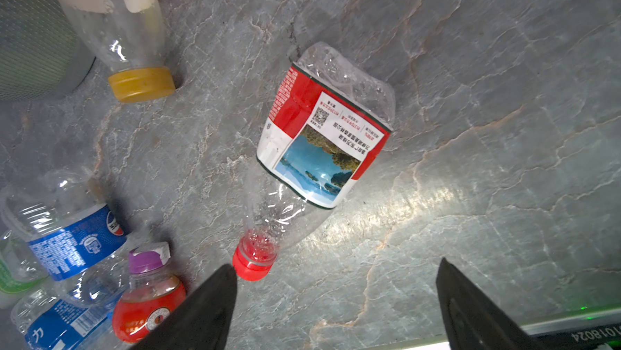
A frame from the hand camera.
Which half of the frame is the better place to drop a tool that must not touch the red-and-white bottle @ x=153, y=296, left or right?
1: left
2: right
2: right
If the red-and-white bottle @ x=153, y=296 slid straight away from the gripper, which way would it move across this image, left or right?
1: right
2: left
2: left
